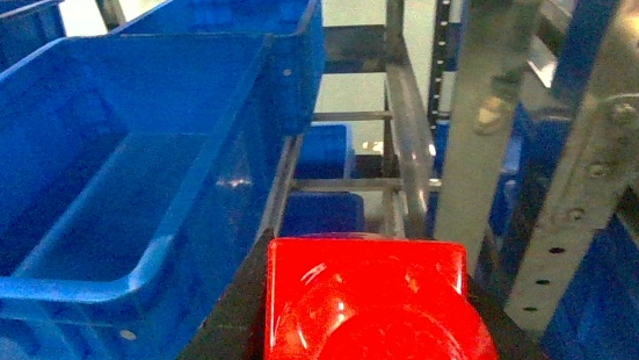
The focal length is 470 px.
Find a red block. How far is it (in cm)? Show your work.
Pixel: (375, 328)
Endpoints: (266, 322), (481, 322)
Apparent size = 481 - 266 = 215 px
Physical size ≈ 3.0 cm
Depth = focal length · physical size / apparent size = 470 · 3.0 / 215 = 6.6 cm
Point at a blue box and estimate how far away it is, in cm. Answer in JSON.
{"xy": [288, 12], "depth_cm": 104.6}
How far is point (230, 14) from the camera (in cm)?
106.3
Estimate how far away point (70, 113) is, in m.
0.678
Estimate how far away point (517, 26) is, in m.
0.238
